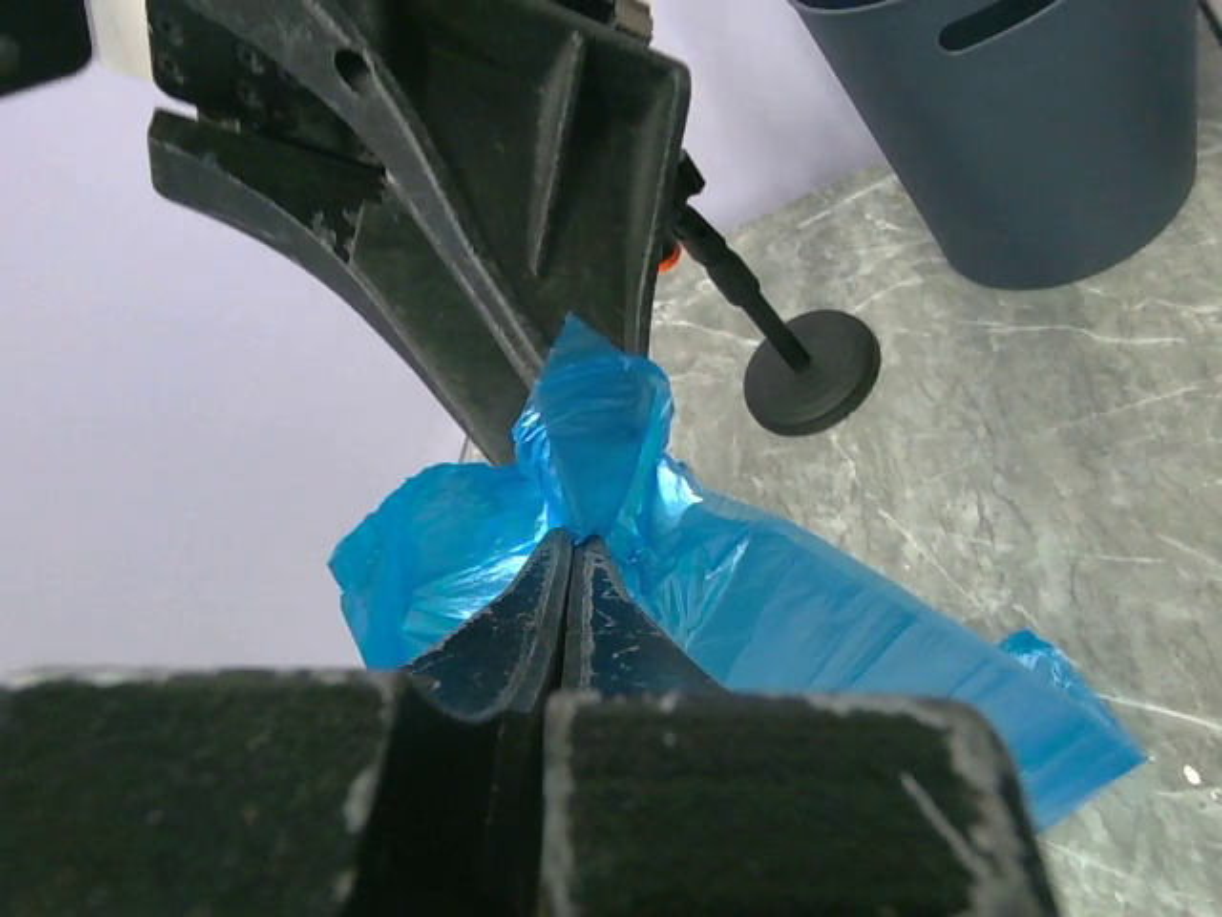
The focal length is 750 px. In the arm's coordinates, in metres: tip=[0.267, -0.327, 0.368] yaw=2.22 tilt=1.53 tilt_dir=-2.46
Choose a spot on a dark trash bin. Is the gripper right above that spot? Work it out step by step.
Dark trash bin: pixel (1033, 123)
Spot straight below the gripper: (578, 552)
Error right in the picture ~ 0.130 m
Error up in the picture ~ 0.305 m
Picture right, in the arm's axes = (cos(yaw), sin(yaw)) = (cos(2.22), sin(2.22)) = (-0.605, 0.797)
Picture up, in the arm's axes = (-sin(yaw), cos(yaw)) = (-0.797, -0.605)
Move = error right * picture right + error up * picture up = 0.130 * (-0.605, 0.797) + 0.305 * (-0.797, -0.605) = (-0.322, -0.081) m
Goal = tip + move = (0.267, -0.327) + (-0.322, -0.081) = (-0.055, -0.408) m
Length of the move = sqrt((-0.322)**2 + (-0.081)**2) = 0.332 m
Lined up (within 0.02 m)? 0.332 >= 0.02, so no
